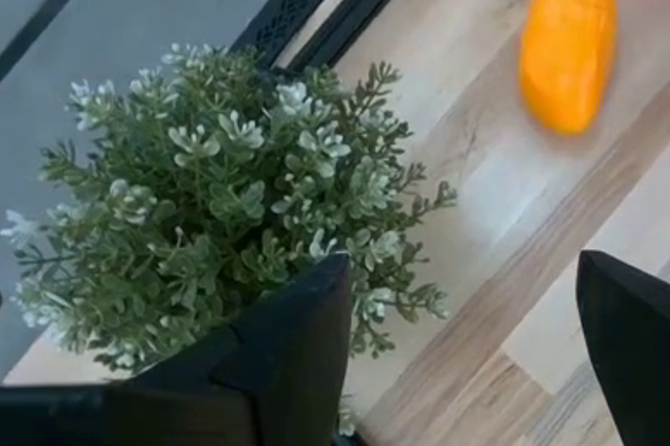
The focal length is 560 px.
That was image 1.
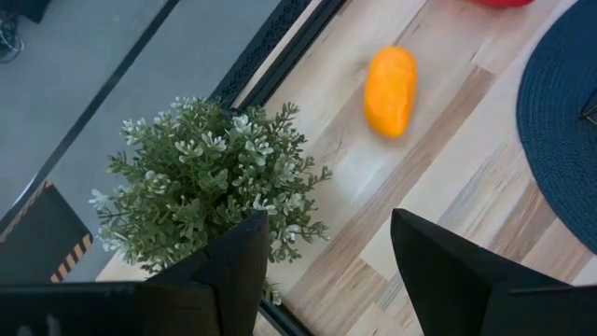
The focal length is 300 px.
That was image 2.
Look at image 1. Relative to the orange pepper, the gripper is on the left.
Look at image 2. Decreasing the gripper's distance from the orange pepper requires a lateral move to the right.
